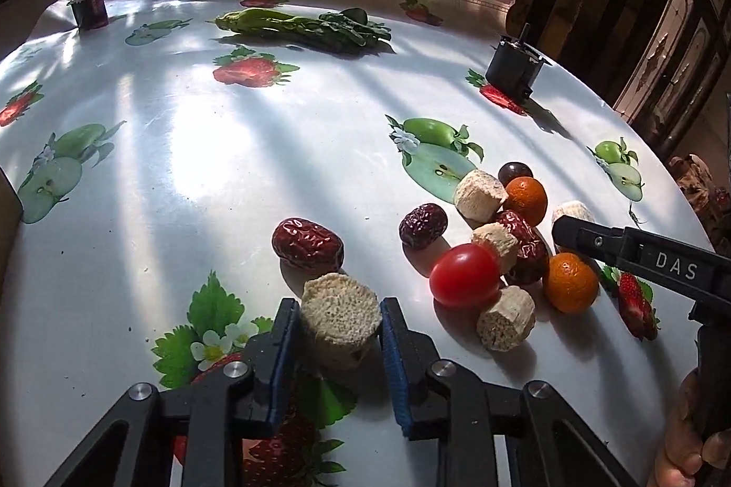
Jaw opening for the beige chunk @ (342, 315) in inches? 1.1
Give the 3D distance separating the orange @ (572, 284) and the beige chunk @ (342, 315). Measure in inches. 4.8
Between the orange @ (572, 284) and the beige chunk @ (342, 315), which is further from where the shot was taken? orange
